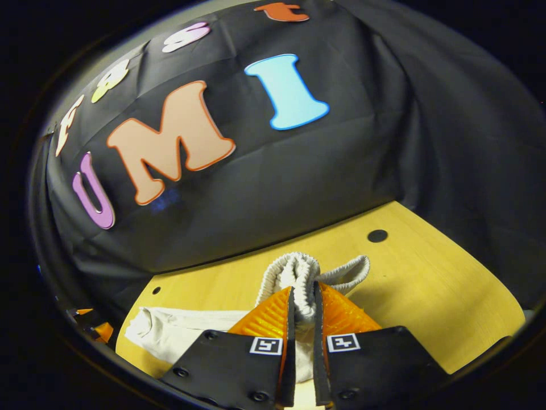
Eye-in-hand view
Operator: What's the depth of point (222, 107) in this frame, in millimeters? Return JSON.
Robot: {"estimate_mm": 324}
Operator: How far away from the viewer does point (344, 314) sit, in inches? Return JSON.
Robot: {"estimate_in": 3.2}
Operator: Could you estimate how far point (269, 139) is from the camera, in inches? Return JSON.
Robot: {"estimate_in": 13.8}
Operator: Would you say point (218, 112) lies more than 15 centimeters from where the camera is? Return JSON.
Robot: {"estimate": true}
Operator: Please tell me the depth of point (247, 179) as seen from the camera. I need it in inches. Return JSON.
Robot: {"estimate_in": 15.1}
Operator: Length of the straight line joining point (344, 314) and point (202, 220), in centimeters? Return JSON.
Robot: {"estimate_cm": 40.9}
